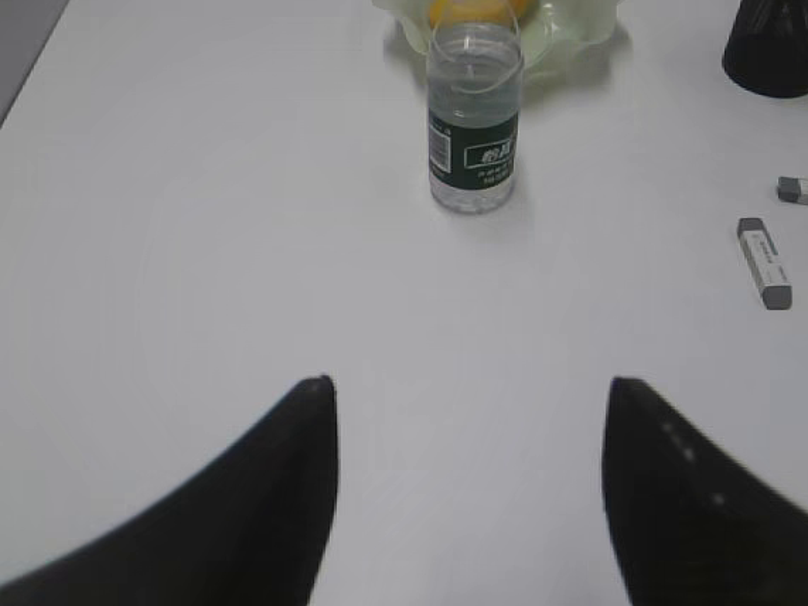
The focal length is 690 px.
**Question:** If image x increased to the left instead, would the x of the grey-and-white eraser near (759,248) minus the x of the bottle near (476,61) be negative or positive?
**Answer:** negative

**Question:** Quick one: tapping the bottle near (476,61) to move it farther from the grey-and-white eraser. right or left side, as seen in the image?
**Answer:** right

